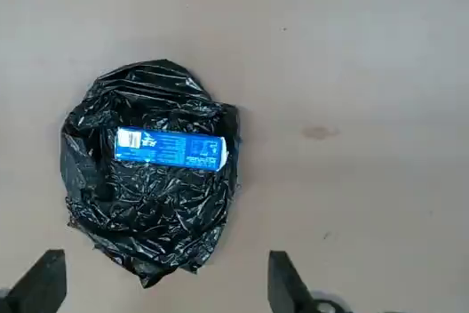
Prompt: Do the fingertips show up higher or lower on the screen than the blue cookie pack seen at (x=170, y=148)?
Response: lower

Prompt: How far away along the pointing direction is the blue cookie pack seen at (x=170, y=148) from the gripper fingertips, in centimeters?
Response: 41.9

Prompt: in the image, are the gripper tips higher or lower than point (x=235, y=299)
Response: higher

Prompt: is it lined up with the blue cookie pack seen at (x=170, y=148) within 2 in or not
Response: yes

